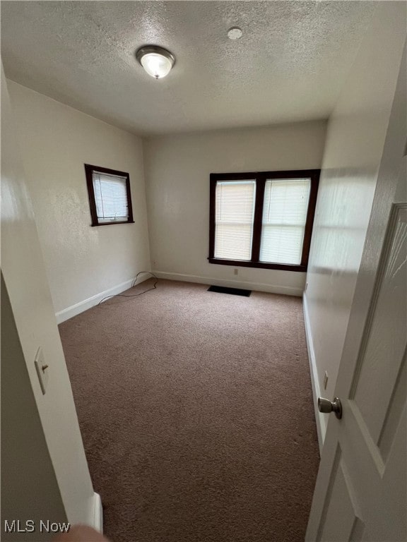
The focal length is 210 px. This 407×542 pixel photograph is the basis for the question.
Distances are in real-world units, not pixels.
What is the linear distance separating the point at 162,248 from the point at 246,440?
356 centimetres

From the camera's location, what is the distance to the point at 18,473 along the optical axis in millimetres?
538

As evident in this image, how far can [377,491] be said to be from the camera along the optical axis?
0.44 metres

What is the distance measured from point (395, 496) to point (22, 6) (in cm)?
266

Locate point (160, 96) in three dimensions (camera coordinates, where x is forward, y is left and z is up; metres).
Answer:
(2.37, 0.47, 1.94)

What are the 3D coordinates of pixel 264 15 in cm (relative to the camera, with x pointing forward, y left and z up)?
(137, -39, 164)

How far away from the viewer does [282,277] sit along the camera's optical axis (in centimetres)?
372

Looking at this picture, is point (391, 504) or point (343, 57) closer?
point (391, 504)

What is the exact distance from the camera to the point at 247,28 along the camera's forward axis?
1.47 metres

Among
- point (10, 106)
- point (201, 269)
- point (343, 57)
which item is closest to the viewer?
point (10, 106)

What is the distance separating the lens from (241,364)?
6.91 feet

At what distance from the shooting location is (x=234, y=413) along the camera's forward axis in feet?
5.27

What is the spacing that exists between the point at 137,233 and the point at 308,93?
10.6ft

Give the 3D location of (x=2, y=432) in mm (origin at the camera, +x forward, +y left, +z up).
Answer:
(485, 456, -368)

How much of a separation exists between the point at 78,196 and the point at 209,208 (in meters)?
2.05

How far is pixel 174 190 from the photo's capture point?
3994mm

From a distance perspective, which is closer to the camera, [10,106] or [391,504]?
[391,504]

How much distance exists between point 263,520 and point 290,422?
605 millimetres

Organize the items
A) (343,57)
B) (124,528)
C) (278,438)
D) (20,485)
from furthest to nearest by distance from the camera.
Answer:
(343,57) → (278,438) → (124,528) → (20,485)

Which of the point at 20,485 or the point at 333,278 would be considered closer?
the point at 20,485

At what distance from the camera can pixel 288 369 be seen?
2.04m

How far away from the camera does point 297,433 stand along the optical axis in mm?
1460

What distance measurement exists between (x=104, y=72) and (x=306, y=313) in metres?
3.44
